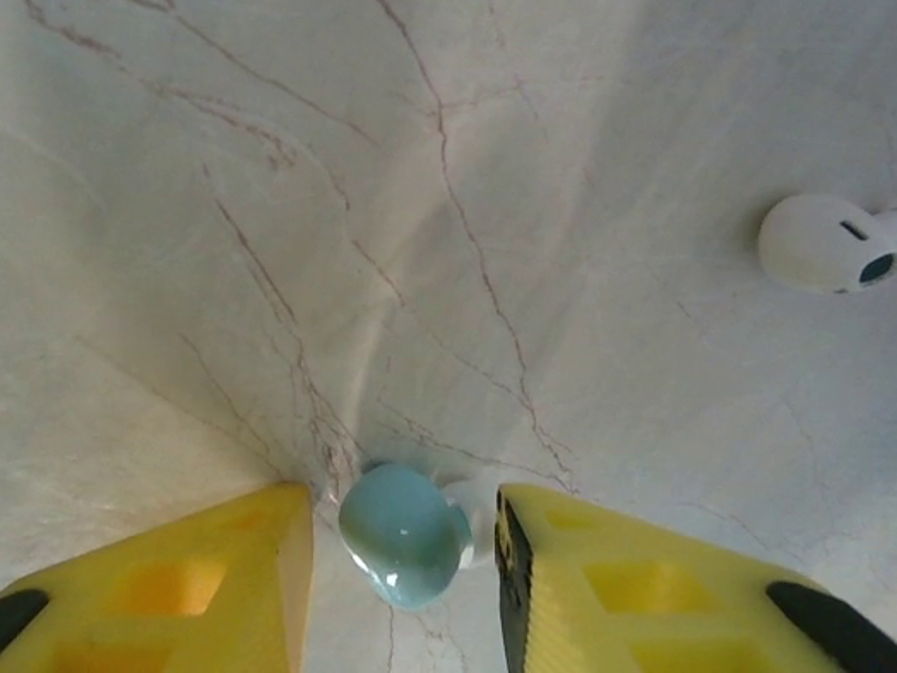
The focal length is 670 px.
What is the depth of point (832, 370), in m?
0.129
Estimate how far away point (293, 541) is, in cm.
8.0
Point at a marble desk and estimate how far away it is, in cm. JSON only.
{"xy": [196, 194], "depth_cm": 6.4}
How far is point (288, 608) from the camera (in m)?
0.077
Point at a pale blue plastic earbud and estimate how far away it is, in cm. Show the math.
Location: (401, 533)
Endpoints: (352, 486), (452, 579)
Apparent span = √((452 - 352)² + (579 - 486)²) = 137 px
Actual span ≈ 1.8 cm
Distance = focal length × actual span / apparent span = 670 × 1.8 / 137 = 8.8 cm
